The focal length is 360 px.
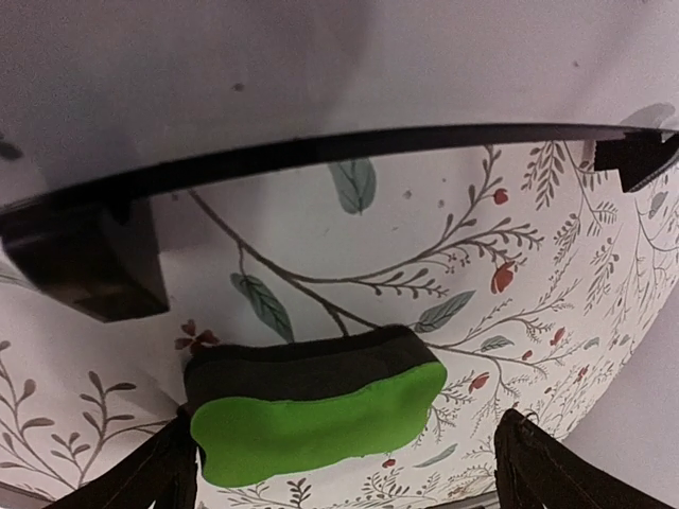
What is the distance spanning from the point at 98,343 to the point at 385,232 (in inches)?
3.00

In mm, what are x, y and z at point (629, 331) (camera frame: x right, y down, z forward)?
(252, 69, 241)

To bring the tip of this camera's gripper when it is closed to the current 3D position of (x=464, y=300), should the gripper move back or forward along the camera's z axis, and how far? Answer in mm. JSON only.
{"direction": "forward", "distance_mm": 21}

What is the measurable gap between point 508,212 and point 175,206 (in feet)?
0.308

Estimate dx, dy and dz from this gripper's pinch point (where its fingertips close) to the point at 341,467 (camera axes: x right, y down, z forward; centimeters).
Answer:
(-0.1, 3.8, 4.1)

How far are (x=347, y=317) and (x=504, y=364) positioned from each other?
3.74 inches

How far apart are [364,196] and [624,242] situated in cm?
16.8

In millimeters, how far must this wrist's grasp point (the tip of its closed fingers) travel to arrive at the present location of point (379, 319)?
36

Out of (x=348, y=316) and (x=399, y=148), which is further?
(x=348, y=316)

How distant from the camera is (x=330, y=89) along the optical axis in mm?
38

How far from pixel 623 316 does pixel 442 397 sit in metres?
0.185

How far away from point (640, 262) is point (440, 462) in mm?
182

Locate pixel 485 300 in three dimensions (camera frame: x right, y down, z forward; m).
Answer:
(0.051, 0.017, 0.120)

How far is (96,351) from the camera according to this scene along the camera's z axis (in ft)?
0.234

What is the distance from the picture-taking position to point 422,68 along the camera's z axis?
38mm

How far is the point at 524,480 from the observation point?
74 mm

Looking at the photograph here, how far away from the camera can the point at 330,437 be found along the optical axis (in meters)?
0.090

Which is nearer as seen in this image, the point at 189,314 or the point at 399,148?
the point at 399,148

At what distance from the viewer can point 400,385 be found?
0.304 feet

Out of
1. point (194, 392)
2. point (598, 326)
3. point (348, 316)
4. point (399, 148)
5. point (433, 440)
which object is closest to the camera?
point (399, 148)

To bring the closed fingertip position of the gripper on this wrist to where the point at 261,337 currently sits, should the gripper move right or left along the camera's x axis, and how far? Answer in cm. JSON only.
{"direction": "left", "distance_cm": 2.2}

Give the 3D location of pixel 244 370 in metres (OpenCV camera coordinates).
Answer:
(-0.024, 0.029, 0.083)

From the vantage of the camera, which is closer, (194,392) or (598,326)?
(194,392)

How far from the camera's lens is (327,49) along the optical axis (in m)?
0.032

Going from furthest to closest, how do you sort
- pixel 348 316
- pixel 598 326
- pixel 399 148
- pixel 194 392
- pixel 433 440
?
1. pixel 598 326
2. pixel 433 440
3. pixel 348 316
4. pixel 194 392
5. pixel 399 148

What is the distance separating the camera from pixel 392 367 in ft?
0.307

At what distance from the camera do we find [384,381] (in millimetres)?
90
